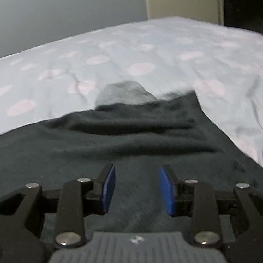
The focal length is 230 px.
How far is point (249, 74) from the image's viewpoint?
0.489 metres

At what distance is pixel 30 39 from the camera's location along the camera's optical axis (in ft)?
5.526

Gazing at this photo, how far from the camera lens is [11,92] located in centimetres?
57.7

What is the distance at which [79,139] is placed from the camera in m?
0.355

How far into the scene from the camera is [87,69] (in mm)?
624

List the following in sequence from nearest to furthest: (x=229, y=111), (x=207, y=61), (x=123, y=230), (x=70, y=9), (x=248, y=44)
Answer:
1. (x=123, y=230)
2. (x=229, y=111)
3. (x=207, y=61)
4. (x=248, y=44)
5. (x=70, y=9)

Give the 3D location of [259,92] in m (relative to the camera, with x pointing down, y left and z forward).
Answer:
(-0.076, -0.259, 0.423)

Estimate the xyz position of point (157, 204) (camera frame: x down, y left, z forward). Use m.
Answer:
(0.082, -0.029, 0.254)

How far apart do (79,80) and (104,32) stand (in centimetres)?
58.1

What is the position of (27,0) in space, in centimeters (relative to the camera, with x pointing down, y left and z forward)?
(-102.2, 84.2, 153.7)

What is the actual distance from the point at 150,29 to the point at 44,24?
3.772ft

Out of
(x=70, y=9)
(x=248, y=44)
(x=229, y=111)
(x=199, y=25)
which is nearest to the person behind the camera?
(x=229, y=111)

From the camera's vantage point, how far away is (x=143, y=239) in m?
0.062

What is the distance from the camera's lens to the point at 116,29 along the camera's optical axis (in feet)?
3.469

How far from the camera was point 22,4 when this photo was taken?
1.535 metres

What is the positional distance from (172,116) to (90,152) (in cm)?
13.6

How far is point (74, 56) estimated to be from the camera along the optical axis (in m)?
0.759

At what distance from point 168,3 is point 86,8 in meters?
0.740

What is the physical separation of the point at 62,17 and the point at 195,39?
53.83 inches

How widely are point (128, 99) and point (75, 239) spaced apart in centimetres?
34.5

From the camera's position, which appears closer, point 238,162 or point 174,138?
point 238,162

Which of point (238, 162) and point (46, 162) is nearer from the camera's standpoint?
point (238, 162)

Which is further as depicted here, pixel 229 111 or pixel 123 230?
pixel 229 111
